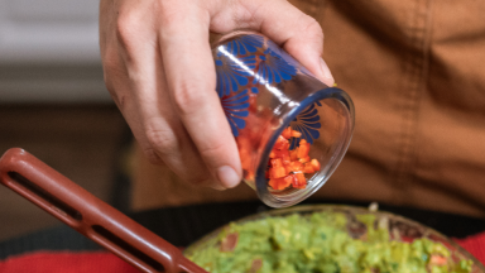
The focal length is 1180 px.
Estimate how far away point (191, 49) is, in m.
0.64
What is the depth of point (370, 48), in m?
0.92
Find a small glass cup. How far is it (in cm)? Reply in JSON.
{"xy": [281, 118], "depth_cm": 64.7}
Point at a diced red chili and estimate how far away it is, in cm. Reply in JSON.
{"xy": [289, 162], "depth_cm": 67.9}
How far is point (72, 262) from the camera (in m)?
0.90
